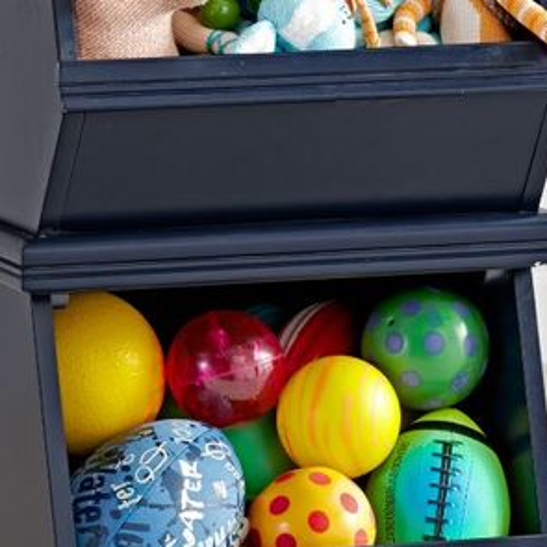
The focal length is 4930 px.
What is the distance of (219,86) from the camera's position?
4.10m

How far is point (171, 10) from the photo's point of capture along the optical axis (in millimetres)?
4219

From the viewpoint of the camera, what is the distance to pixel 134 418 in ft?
14.3

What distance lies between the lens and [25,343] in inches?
165

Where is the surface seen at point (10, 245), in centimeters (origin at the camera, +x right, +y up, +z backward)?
(-22, 2, -415)

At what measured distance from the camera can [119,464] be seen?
13.9ft

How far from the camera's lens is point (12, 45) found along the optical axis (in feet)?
13.6

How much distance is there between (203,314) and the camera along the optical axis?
446 cm

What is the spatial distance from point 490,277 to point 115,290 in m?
0.41

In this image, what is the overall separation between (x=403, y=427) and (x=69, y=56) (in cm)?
68

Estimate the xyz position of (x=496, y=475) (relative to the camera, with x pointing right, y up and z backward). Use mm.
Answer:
(200, -181, -4429)

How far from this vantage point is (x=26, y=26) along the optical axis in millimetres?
4097

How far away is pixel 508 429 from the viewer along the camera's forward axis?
4.48m

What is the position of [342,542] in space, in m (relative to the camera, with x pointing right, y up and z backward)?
(0.06, -0.24, -4.35)

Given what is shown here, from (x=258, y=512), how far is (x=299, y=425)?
0.09 m

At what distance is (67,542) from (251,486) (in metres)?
0.35

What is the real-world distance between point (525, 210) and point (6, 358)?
0.49 meters

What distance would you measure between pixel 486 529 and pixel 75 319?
42 cm
